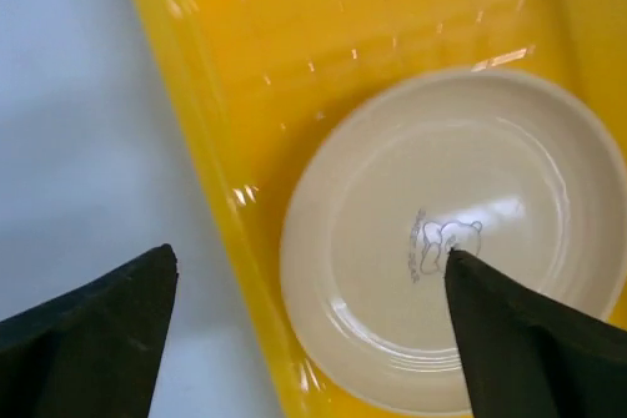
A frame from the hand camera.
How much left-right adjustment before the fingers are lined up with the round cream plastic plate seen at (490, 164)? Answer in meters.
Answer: 0.095 meters to the right
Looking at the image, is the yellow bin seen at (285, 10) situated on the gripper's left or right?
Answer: left
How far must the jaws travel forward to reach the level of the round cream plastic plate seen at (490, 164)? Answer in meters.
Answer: approx. 0.110 meters
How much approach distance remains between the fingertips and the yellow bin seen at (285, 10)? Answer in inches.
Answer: approx. 6.5 inches
